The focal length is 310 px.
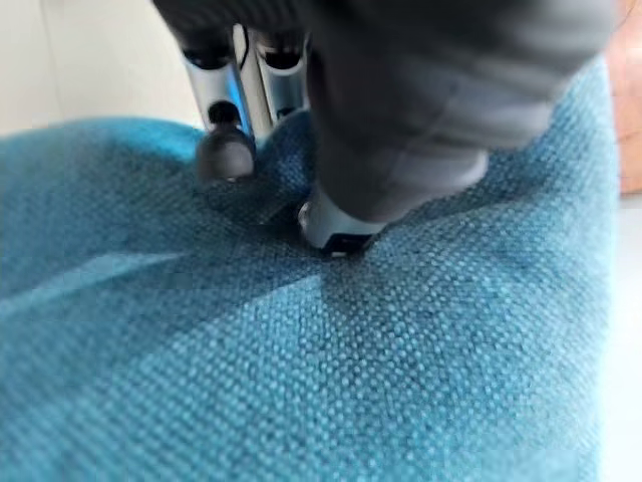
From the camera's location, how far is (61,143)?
5.02 inches

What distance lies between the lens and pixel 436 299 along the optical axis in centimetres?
8.5

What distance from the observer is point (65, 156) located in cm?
12.5

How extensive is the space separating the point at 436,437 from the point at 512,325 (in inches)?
1.32

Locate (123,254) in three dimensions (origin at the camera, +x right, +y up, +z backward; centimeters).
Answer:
(-7.2, 0.2, -11.1)

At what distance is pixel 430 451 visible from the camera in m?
0.073

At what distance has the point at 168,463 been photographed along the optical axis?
0.067 m

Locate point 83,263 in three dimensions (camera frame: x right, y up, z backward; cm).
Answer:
(-8.6, -0.2, -11.1)

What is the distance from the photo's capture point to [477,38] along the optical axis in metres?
0.042

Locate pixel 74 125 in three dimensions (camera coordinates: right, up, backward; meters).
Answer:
(-0.105, 0.055, -0.130)

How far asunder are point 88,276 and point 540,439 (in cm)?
14.3

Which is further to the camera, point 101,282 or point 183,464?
point 101,282

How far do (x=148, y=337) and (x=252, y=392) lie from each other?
0.030 metres

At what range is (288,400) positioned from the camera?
0.260ft

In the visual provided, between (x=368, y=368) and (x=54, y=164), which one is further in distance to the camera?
(x=54, y=164)

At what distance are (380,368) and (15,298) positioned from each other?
119mm

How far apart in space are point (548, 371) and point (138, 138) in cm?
15.8

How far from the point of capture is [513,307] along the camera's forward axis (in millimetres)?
82

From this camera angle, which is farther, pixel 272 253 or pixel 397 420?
pixel 272 253

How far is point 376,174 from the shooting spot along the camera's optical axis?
0.210 ft

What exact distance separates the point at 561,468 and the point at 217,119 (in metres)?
0.152
